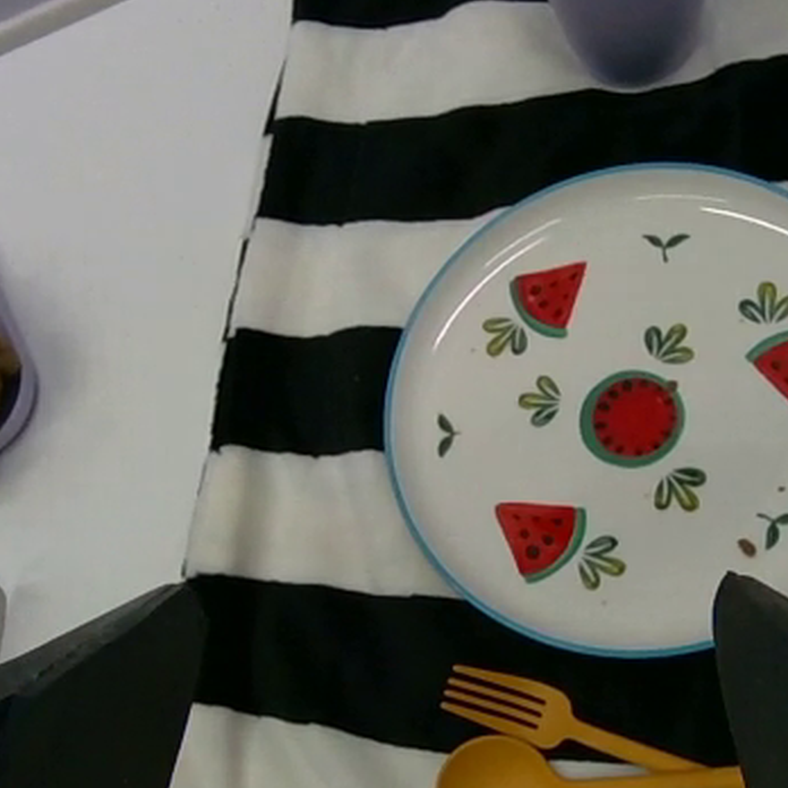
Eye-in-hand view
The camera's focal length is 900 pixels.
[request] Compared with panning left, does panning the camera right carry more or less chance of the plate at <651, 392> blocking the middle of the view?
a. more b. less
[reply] a
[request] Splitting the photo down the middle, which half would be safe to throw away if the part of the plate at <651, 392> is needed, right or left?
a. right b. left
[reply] b
